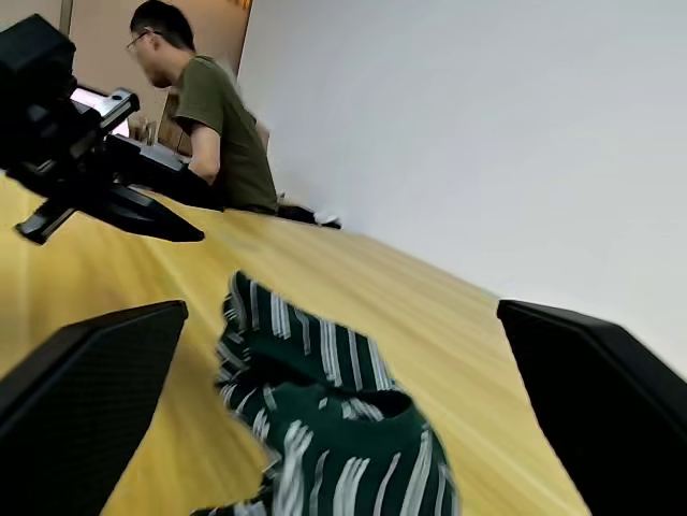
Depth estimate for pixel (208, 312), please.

32.9 centimetres.

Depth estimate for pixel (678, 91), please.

56.4 centimetres.

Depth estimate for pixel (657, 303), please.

61.4 centimetres.

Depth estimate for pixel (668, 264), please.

59.8 centimetres.

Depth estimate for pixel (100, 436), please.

6.1 centimetres.

